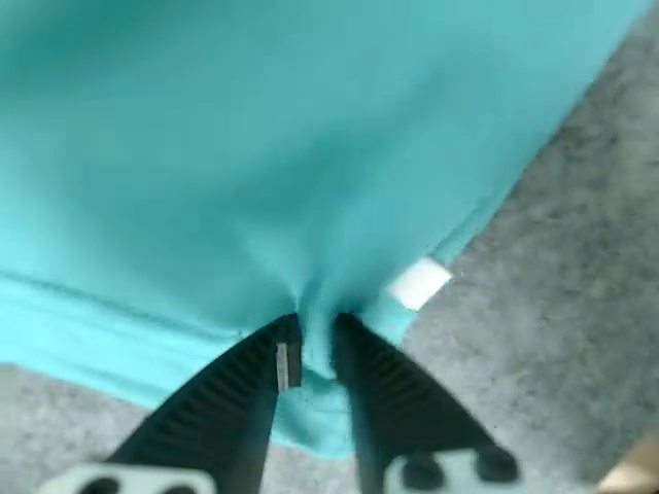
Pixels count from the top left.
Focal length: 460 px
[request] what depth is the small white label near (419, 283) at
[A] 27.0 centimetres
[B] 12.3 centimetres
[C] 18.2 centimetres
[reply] [B] 12.3 centimetres
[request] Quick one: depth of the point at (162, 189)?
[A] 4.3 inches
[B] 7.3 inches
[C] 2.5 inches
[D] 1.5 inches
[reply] [A] 4.3 inches
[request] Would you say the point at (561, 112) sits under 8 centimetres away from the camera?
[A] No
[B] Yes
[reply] [A] No
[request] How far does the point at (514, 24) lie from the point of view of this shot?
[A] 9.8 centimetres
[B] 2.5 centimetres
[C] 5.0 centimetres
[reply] [A] 9.8 centimetres
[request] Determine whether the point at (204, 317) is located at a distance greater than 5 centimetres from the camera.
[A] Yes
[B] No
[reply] [A] Yes
